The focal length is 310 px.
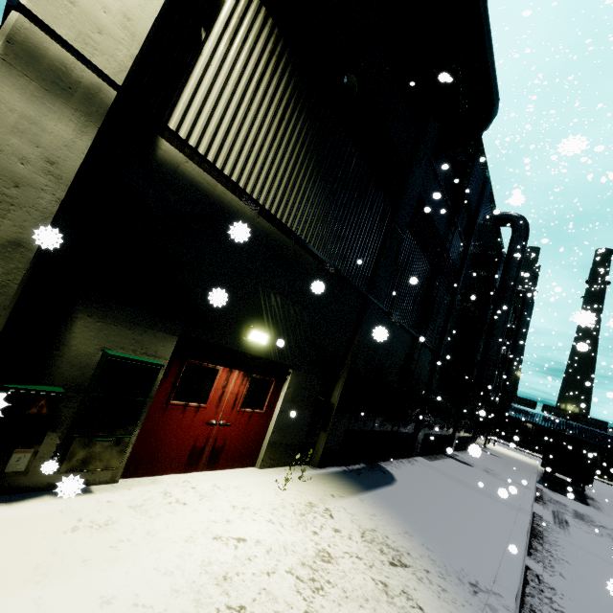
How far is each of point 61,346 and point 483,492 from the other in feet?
48.0

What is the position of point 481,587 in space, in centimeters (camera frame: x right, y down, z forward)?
(298, 479, 522)

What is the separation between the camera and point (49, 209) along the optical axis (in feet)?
10.9

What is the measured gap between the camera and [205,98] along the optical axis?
462 cm

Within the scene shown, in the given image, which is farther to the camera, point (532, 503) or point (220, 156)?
point (532, 503)

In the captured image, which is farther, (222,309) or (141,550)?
(222,309)

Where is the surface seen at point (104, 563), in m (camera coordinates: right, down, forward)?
(-2.08, 2.65, 3.16)

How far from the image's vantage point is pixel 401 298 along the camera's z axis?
11.0 m

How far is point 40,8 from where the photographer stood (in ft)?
9.98

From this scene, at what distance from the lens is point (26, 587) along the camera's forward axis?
266 cm

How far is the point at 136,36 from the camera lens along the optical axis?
12.0ft

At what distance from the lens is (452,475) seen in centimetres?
1320

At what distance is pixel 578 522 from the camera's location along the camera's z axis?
45.8ft

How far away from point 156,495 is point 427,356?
1245cm

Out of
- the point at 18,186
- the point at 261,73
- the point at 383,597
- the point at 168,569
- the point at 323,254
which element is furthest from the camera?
the point at 323,254

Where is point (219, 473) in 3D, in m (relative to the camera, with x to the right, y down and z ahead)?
(-1.69, 3.26, 5.97)

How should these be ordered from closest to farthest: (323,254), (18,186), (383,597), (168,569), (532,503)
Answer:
1. (18,186)
2. (168,569)
3. (383,597)
4. (323,254)
5. (532,503)

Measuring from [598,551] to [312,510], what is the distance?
1202 cm

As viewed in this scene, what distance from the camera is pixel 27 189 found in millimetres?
3174

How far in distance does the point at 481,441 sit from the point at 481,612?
31.4 m

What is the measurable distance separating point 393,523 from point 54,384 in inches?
264

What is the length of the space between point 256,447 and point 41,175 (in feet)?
19.6

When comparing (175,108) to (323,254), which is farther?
(323,254)
